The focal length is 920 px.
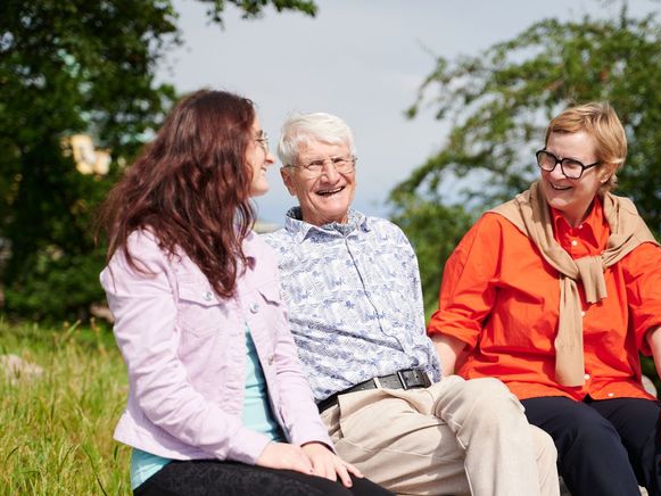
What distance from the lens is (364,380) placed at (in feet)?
9.93

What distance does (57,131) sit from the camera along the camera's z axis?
12013 millimetres

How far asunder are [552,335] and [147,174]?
1.63m

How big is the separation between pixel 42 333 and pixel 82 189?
446 cm

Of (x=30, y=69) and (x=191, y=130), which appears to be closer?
(x=191, y=130)

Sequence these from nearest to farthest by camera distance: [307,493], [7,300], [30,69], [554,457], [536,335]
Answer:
[307,493]
[554,457]
[536,335]
[30,69]
[7,300]

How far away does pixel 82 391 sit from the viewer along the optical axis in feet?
16.8

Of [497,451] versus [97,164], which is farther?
[97,164]

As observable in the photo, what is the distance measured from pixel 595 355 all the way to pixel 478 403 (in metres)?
0.89

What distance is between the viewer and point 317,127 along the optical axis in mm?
3266

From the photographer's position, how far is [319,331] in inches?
121

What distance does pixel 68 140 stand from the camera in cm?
1206

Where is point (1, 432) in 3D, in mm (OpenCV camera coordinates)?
(-1448, 815, 4101)

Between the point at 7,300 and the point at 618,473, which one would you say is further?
the point at 7,300

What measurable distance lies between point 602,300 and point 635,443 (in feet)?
1.87

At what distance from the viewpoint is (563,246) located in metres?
3.48

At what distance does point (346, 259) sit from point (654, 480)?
49.0 inches

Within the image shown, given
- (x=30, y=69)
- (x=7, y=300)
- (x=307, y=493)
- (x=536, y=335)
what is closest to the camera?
(x=307, y=493)

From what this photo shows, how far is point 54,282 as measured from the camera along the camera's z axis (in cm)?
1181

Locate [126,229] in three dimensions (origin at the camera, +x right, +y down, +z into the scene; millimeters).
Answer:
(-529, -49, 2411)

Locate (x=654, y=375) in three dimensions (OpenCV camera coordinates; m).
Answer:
(3.05, 1.21, 8.63)

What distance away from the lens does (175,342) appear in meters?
2.36

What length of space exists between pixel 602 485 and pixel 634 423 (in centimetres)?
36
